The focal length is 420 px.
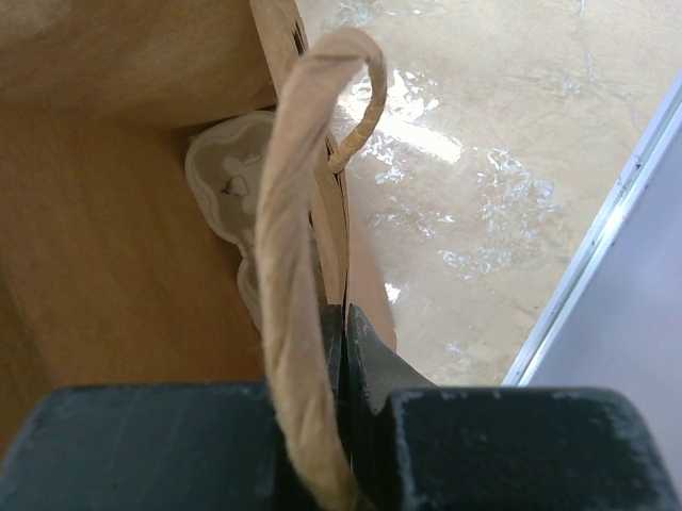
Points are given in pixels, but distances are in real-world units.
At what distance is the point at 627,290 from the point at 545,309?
0.298 feet

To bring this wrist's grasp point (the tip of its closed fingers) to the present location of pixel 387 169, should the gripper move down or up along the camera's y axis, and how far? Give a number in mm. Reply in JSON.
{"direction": "up", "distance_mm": 106}

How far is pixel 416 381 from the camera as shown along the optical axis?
82 millimetres

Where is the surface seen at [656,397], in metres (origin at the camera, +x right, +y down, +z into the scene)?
(0.344, 0.152, 0.464)

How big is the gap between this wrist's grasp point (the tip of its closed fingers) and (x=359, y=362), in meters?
0.06

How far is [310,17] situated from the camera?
370 millimetres

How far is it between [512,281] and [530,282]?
0.02 meters

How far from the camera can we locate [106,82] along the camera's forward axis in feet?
0.68

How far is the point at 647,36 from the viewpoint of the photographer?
36.4 cm

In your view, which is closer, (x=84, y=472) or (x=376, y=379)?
(x=84, y=472)

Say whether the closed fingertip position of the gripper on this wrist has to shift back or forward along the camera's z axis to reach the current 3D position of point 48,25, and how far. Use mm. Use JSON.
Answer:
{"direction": "forward", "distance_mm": 21}

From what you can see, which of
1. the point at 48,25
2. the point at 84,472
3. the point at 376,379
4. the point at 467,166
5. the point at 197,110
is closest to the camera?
the point at 84,472

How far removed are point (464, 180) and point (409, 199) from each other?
0.06 metres

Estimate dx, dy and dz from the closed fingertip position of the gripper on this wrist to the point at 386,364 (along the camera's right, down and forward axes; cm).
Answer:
(0.9, 0.4, -6.1)

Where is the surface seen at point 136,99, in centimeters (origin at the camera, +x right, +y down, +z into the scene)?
(-12.1, -9.2, 23.6)

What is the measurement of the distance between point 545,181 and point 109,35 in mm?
365

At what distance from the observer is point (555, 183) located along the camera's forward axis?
399 millimetres

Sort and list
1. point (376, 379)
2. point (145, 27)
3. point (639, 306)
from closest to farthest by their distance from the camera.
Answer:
point (376, 379) < point (145, 27) < point (639, 306)

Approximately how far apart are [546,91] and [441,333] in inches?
9.99

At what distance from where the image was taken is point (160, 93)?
0.800 ft

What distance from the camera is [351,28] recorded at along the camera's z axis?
37.0cm

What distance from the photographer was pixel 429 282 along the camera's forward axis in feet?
1.41

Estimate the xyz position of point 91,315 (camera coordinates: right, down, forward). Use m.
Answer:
(-0.119, 0.025, 0.191)

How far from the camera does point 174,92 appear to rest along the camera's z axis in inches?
9.91

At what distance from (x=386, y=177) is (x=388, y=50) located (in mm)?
112

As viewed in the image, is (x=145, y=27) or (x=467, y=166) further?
(x=467, y=166)

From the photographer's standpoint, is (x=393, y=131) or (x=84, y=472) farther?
(x=393, y=131)
